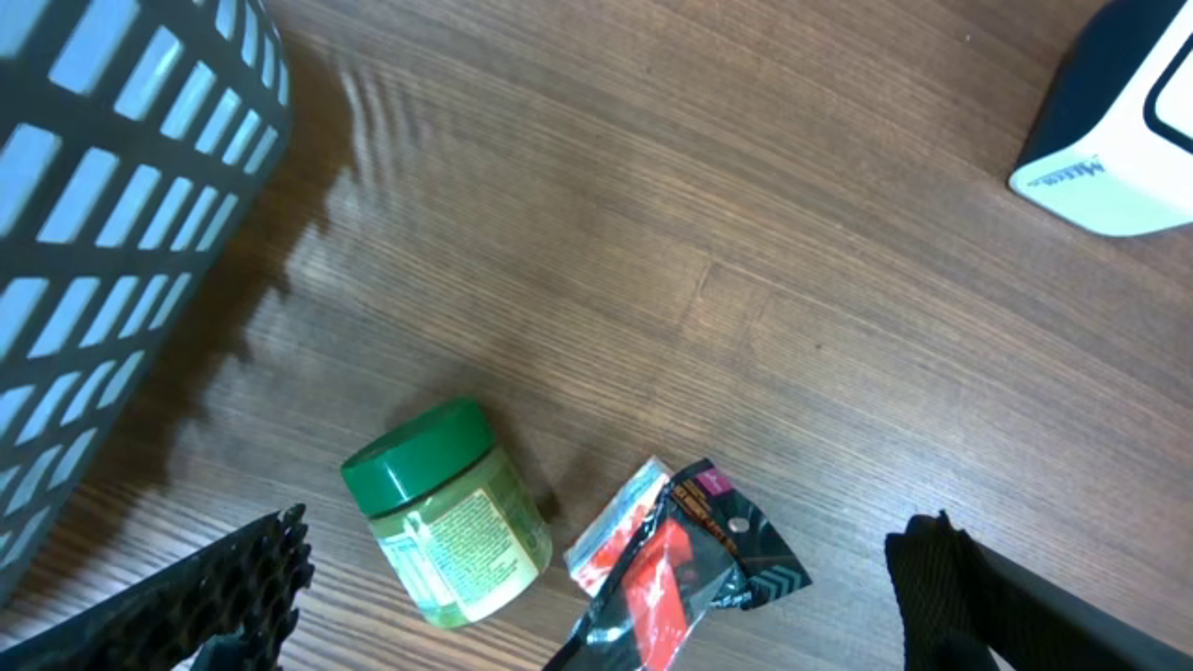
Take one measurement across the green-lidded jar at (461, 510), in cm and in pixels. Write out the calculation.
True size ≈ 6.3 cm
Edge pixels: (386, 553), (519, 478)
Apparent size = √((519 - 386)² + (553 - 478)²) = 153 px
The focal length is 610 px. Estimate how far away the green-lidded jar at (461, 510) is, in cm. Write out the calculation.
Distance = focal length · true size / apparent size = 610 · 6.3 / 153 = 25.1 cm
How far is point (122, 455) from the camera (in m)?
0.284
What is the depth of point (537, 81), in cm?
30.4
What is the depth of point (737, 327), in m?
0.329
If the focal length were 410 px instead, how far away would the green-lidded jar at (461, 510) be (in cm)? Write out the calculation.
Distance = focal length · true size / apparent size = 410 · 6.3 / 153 = 16.9 cm
